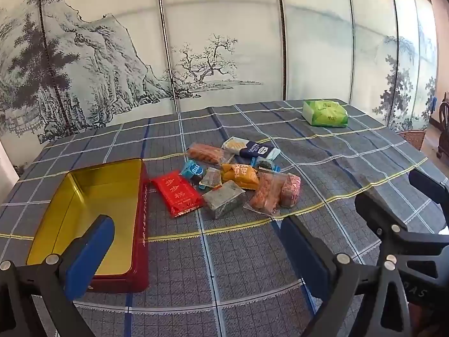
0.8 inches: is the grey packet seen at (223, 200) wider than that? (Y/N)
Y
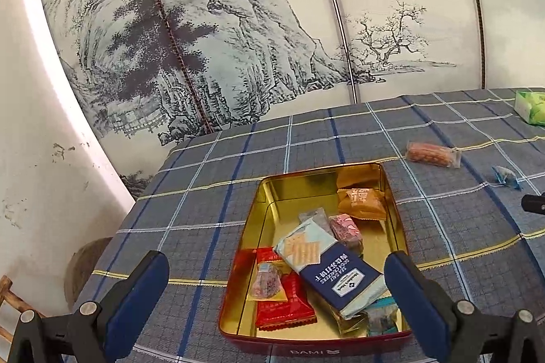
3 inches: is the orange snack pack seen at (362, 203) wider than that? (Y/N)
N
